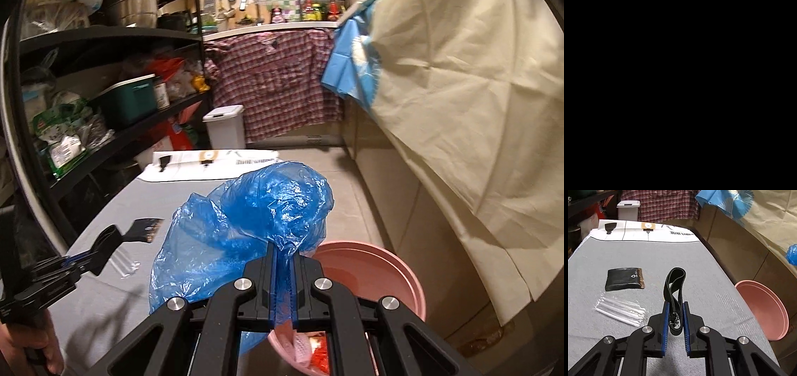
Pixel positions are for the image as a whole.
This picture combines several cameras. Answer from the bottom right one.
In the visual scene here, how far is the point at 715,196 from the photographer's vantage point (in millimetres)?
755

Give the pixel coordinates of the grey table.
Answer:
[573,335]

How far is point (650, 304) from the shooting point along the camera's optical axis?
0.237 m

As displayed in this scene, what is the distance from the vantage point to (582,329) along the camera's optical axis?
0.509 ft

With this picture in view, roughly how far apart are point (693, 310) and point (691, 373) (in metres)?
0.123

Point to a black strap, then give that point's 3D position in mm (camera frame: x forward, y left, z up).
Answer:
(674,283), at (138, 9, -1)

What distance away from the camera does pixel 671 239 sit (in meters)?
0.457

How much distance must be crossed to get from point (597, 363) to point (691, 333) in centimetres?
5.8

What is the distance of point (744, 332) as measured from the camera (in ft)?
0.722

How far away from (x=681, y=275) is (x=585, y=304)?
19.6 centimetres

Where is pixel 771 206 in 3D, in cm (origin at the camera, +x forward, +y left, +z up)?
(38.2, -40.2, 32.6)

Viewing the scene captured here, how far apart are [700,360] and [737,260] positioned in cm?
68.9

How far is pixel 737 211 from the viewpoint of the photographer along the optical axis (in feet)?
1.902

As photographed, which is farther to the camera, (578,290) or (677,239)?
(677,239)

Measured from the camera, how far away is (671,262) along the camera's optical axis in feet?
1.160

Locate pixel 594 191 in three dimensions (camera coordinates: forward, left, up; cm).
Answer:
(41.7, 46.0, 47.6)

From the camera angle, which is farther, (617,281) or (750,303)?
(750,303)

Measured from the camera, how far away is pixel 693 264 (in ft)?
1.194

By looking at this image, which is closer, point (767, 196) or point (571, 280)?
point (571, 280)
